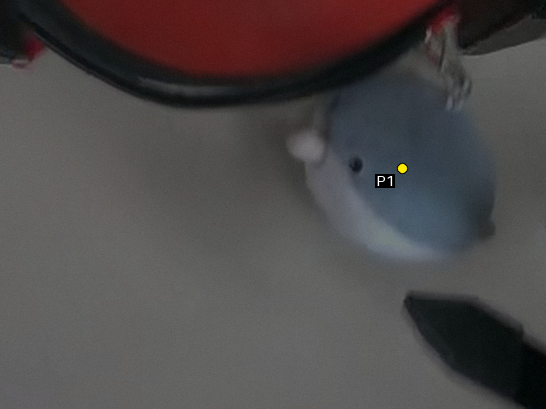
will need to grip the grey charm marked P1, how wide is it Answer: 2.6 inches
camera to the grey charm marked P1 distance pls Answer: 9.7 inches
